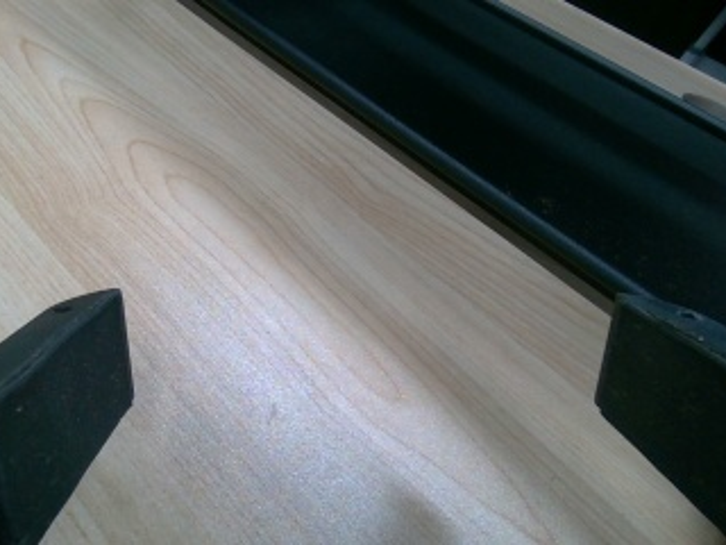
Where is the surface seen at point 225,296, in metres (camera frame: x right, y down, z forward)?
(-0.050, 0.009, 0.174)

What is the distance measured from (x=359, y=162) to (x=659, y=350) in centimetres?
18.8

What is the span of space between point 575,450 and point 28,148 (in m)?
0.238

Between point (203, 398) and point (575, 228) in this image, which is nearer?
point (203, 398)

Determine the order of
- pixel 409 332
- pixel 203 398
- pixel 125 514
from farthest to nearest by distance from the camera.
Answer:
1. pixel 409 332
2. pixel 203 398
3. pixel 125 514

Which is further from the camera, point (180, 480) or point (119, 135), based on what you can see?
point (119, 135)

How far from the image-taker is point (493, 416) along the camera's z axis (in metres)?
0.177

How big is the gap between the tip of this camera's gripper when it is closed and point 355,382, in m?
0.064

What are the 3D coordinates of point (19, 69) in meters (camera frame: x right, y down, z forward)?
(-0.163, -0.097, 0.219)

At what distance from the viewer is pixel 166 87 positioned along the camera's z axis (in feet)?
0.808

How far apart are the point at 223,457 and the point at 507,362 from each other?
112 millimetres

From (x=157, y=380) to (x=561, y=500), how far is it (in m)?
0.134

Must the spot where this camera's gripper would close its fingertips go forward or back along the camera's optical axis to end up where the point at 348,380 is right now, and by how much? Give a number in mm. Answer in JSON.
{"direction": "forward", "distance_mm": 55}

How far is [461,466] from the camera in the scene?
0.527 feet

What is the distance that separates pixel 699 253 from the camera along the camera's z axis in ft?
0.787

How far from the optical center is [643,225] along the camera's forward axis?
243 millimetres

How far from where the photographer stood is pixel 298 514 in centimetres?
13.4

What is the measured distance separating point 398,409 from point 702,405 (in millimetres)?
100

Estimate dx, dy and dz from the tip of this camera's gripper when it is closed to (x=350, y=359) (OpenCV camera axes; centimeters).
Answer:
(-0.3, 2.4, 6.1)

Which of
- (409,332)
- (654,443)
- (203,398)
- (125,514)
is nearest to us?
(654,443)

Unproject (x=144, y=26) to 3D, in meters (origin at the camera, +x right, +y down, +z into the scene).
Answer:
(-0.129, -0.145, 0.279)

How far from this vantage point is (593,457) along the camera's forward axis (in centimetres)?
17.8

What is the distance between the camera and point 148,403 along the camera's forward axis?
140 mm

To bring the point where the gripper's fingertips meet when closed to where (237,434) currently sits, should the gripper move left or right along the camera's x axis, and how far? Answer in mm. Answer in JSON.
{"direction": "left", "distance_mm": 36}

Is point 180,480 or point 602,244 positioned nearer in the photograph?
point 180,480

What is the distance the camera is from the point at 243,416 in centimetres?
14.7

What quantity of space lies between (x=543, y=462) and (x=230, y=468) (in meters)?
0.104
